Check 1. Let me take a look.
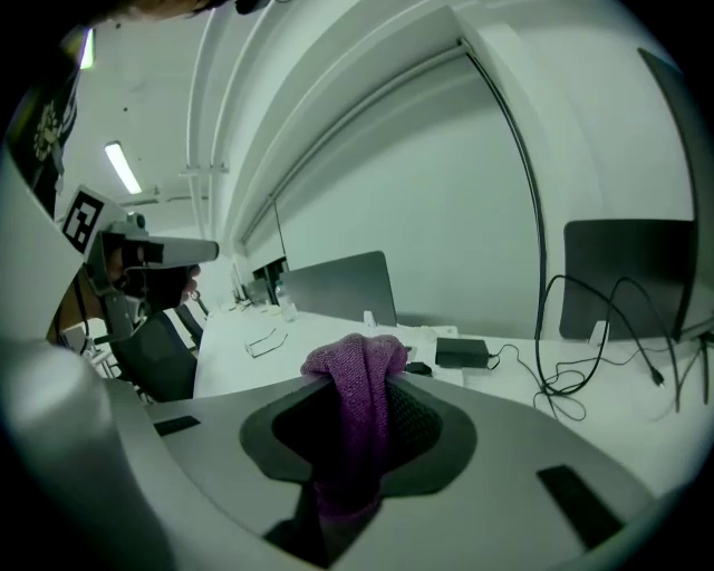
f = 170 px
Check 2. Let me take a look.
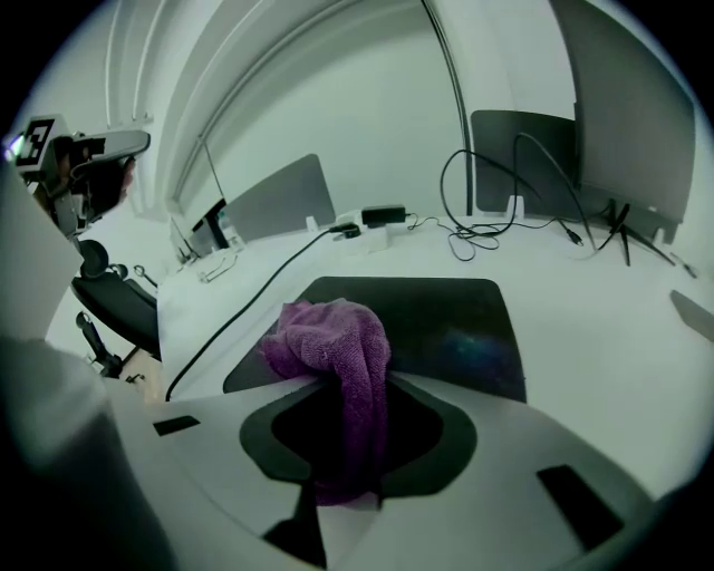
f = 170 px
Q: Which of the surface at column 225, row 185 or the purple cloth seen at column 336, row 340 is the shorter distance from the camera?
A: the purple cloth seen at column 336, row 340
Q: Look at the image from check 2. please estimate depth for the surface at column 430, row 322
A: 5.8 in
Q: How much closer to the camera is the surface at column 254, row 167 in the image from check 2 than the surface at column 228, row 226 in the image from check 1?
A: 54.0 in
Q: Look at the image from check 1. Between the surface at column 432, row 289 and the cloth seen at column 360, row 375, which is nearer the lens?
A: the cloth seen at column 360, row 375
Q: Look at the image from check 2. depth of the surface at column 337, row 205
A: 31.6 in
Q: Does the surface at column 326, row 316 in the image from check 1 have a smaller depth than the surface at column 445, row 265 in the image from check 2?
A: no
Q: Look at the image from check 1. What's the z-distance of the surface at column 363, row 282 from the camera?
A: 21.7 in
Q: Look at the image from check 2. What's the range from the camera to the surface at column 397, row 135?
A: 20.1 in
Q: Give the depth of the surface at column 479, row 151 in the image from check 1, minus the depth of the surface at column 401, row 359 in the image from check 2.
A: 11.1 in
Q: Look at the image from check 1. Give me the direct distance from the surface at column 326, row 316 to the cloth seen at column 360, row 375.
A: 27.7 in
